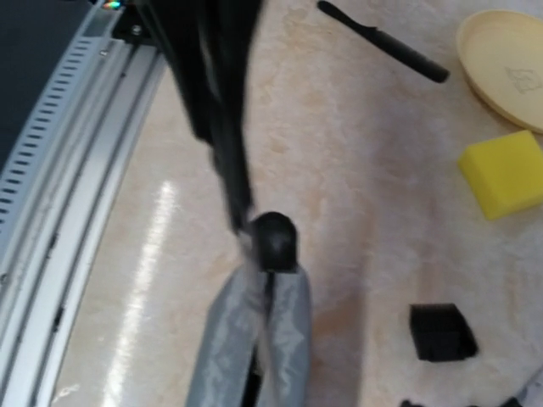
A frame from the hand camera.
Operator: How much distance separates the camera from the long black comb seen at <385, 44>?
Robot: 19.4 in
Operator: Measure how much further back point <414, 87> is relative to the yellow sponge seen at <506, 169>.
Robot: 3.2 in
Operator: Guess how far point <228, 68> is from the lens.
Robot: 5.9 in
